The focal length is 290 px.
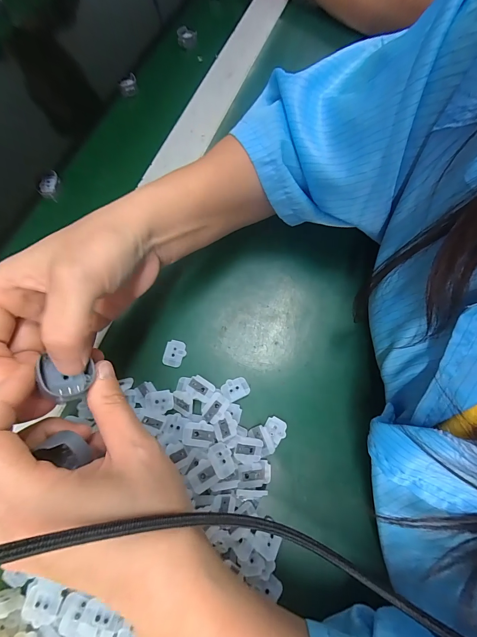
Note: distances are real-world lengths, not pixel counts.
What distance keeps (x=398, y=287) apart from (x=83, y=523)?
216 mm

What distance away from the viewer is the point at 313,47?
0.420 m

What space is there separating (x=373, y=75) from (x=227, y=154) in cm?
11.1

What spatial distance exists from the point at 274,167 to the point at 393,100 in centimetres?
8.2

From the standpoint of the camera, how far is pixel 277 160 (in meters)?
0.216

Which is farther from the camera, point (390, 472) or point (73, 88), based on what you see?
point (73, 88)

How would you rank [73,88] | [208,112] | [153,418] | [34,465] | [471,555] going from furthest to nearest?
[73,88]
[208,112]
[153,418]
[471,555]
[34,465]

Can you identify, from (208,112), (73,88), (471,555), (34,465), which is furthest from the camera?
(73,88)

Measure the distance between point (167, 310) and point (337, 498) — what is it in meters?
0.204

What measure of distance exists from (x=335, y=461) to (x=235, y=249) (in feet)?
0.651

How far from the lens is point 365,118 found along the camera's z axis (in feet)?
0.632

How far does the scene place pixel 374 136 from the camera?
7.43 inches

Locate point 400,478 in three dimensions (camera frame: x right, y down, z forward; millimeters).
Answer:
(90, 89, 161)

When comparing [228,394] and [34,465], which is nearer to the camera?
[34,465]

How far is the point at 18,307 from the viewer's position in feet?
0.510

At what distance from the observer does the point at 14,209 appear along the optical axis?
108.1 cm

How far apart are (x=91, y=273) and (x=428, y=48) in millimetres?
219

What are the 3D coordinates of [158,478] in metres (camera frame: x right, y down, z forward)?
(-0.037, 0.075, 0.136)

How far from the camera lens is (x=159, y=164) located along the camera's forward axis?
0.324 m

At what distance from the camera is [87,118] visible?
3.465ft

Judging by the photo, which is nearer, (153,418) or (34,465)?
(34,465)

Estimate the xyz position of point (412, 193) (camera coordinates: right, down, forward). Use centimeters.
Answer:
(11.4, -8.2, 18.9)

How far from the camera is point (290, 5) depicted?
42.9 centimetres
